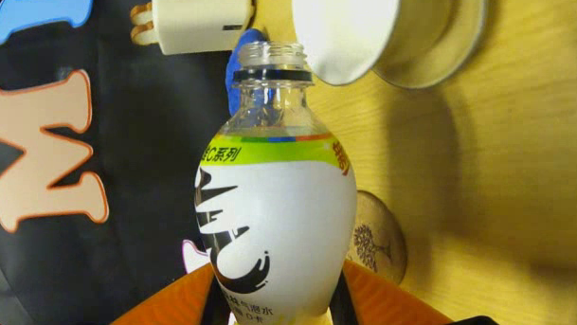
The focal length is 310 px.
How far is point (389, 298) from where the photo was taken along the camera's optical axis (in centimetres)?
9.8

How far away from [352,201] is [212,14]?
0.424 metres

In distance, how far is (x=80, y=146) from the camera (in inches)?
22.85

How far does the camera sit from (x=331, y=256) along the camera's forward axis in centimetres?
9.5

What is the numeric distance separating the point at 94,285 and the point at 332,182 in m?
0.785

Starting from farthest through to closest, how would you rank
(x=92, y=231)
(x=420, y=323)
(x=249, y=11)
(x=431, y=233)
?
(x=92, y=231) > (x=249, y=11) > (x=431, y=233) > (x=420, y=323)

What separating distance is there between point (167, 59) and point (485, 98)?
2.249ft

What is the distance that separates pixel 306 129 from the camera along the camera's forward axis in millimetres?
96

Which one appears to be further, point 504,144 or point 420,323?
point 504,144

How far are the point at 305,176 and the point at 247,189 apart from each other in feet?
0.057

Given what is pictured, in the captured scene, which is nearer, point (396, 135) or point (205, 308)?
point (205, 308)

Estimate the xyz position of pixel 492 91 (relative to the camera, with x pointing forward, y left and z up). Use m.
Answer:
(0.109, -0.091, 0.033)

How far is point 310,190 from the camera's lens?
8.8 cm

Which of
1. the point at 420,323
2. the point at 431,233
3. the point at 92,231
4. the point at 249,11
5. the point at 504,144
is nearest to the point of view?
the point at 420,323

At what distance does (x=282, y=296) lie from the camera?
0.306 feet

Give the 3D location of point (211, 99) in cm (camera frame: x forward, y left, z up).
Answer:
(68.7, 18.3, 16.9)

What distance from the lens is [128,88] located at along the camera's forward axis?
61.5 centimetres

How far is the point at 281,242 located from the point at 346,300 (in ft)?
0.137

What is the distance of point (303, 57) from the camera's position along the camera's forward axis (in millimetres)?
99

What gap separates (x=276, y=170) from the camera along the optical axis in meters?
0.087

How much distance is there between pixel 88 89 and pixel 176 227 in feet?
1.406

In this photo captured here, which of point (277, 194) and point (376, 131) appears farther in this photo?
point (376, 131)

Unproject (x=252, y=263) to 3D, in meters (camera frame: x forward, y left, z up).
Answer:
(0.089, 0.011, -0.036)
